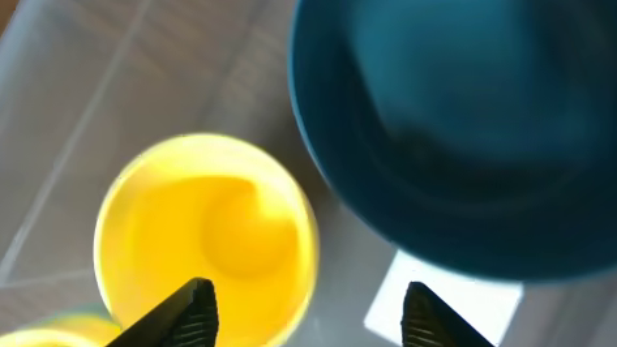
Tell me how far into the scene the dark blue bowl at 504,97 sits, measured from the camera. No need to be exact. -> I'd estimate 22 centimetres.
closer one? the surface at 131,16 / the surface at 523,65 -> The surface at 523,65 is nearer.
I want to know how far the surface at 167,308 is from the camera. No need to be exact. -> It's 8 centimetres away.
